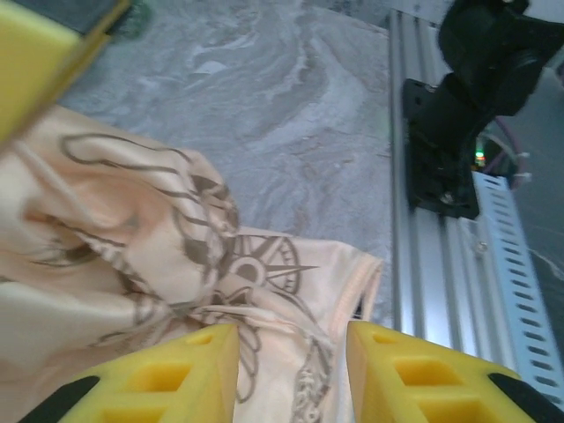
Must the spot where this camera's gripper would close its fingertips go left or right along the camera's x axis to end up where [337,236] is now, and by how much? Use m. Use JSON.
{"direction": "right", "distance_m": 0.040}

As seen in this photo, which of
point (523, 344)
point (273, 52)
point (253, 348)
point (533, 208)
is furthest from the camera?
point (273, 52)

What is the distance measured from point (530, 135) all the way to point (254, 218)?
1.261 feet

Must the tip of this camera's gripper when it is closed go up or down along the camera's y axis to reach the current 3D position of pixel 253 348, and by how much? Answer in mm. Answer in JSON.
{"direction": "down", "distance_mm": 35}

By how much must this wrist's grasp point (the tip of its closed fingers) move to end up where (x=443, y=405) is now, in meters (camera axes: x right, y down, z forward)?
(0.025, -0.002, -0.035)

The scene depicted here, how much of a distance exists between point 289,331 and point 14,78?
0.16 meters

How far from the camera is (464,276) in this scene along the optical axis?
11.12 inches

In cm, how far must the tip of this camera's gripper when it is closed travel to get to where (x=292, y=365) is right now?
9.4

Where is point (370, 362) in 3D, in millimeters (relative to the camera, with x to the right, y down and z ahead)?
(17, 30, 69)

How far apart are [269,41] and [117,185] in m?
0.35

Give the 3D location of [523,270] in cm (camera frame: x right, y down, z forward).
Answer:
(20.8, 5.1, 30.0)

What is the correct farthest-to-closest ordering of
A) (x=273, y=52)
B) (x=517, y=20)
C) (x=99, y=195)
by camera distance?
(x=273, y=52)
(x=517, y=20)
(x=99, y=195)

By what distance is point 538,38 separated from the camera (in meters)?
0.24

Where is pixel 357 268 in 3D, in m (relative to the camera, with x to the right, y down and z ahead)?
(0.049, 0.039, 0.237)

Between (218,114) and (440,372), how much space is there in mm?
297

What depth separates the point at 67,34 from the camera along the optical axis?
7.4 centimetres

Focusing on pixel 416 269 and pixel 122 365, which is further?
pixel 416 269

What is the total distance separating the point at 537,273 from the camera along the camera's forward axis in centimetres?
30.1

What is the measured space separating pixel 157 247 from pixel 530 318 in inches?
11.45

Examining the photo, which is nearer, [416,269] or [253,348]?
[253,348]

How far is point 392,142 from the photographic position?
0.36 m

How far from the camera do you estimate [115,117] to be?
0.955 ft

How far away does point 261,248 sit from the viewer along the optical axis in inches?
9.44

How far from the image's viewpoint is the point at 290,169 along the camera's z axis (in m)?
0.30

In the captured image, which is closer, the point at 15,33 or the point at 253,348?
the point at 15,33

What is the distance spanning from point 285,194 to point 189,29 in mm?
246

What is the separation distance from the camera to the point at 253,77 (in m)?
0.37
